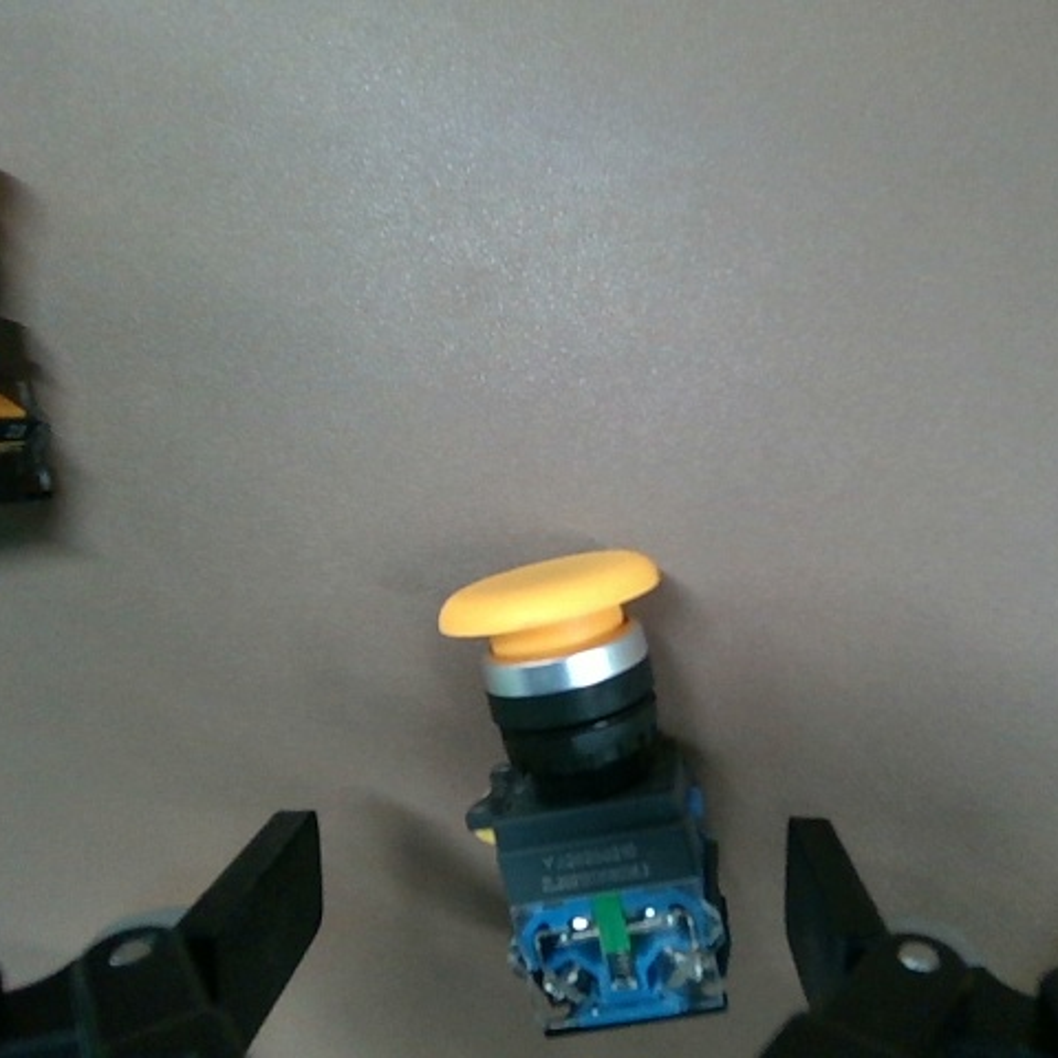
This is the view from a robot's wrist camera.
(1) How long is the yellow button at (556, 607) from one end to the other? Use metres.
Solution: 0.04m
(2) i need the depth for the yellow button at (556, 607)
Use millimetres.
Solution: 137mm
